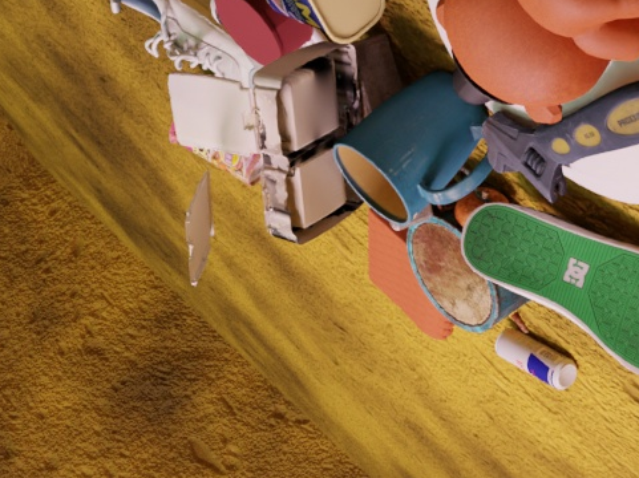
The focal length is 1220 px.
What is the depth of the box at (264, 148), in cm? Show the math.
Edges: (193, 72), (193, 285)
Actual span ≈ 16.3 cm
Span in the image = 285 − 72 = 213 px
Distance = focal length × actual span / span in the image = 1220 × 16.3 / 213 = 93.4 cm
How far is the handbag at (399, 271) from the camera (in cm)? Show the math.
Edges: (371, 212), (439, 340)
Actual span ≈ 14.7 cm
Span in the image = √((439 − 371)² + (340 − 212)²) = 145 px
Distance = focal length × actual span / span in the image = 1220 × 14.7 / 145 = 123.7 cm
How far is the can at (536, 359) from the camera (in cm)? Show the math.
Edges: (496, 338), (575, 380)
Actual span ≈ 8.9 cm
Span in the image = √((575 − 496)² + (380 − 338)²) = 89 px
Distance = focal length × actual span / span in the image = 1220 × 8.9 / 89 = 122.0 cm
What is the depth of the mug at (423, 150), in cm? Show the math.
Edges: (346, 183), (488, 98)
Actual span ≈ 12.6 cm
Span in the image = √((488 − 346)² + (183 − 98)²) = 165 px
Distance = focal length × actual span / span in the image = 1220 × 12.6 / 165 = 93.2 cm
